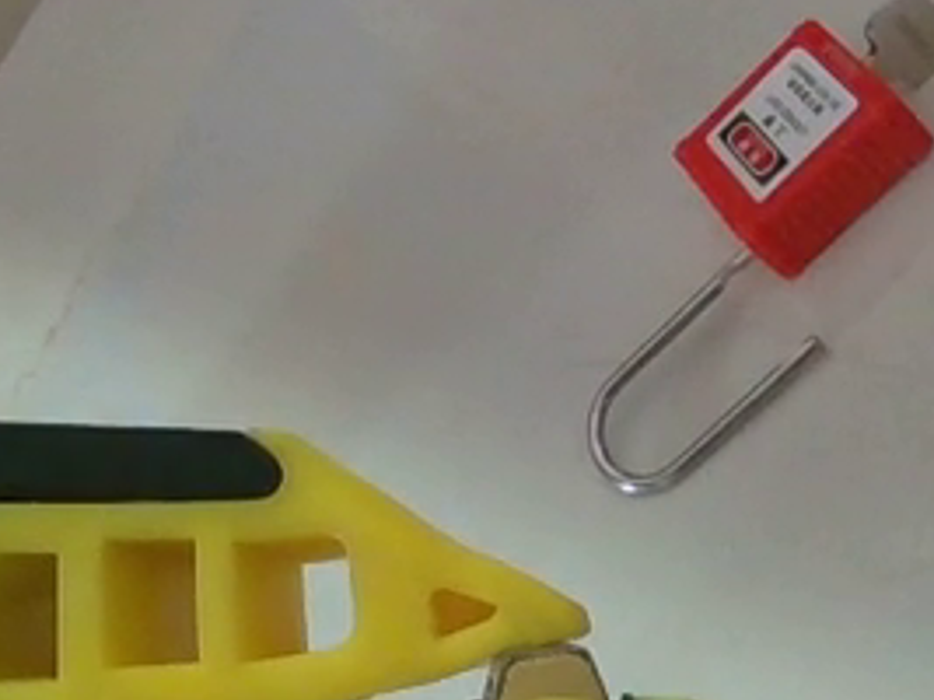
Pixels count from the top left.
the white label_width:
1 in
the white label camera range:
12 in
